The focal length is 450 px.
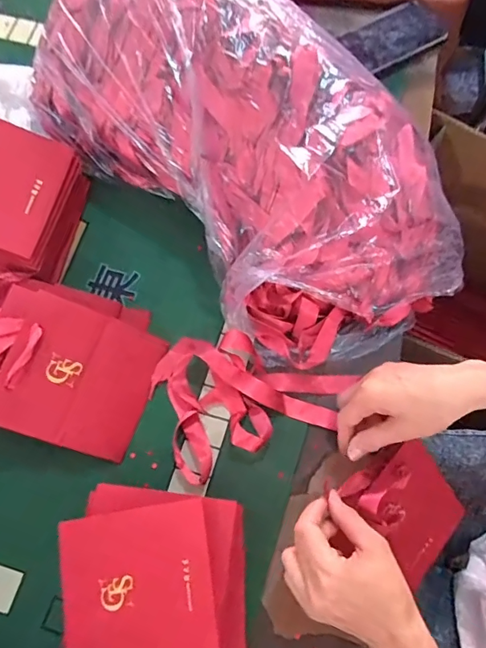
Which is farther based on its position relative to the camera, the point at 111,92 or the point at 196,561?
the point at 111,92

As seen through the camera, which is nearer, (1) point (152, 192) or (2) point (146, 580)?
(2) point (146, 580)

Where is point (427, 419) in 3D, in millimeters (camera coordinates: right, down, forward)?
(155, 80, 361)

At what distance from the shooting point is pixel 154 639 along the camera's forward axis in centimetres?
37.3

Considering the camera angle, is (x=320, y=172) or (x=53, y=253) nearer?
(x=320, y=172)

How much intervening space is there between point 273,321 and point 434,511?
0.843ft

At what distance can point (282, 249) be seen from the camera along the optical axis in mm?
431

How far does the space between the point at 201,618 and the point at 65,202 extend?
45.6 centimetres

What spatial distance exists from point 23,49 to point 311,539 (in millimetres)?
712

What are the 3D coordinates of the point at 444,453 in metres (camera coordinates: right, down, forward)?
(0.226, 0.145, 0.476)

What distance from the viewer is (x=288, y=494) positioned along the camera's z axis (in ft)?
1.501

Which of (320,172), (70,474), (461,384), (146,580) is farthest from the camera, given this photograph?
(70,474)

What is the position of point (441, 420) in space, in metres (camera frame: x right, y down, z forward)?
(0.166, 0.080, 0.357)

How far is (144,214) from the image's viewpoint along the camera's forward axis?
57.8 cm

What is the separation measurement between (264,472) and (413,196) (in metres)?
0.317

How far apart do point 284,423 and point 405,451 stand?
0.128m

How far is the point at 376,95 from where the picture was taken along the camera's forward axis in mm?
470

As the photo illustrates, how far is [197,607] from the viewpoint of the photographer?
0.376m

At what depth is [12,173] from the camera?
525mm

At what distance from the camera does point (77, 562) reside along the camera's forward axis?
16.07 inches

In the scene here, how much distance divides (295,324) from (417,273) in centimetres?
13.4

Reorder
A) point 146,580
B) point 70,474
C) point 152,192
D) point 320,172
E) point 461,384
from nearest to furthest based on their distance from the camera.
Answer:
point 461,384 < point 146,580 < point 320,172 < point 70,474 < point 152,192

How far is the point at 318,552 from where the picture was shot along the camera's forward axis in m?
0.329
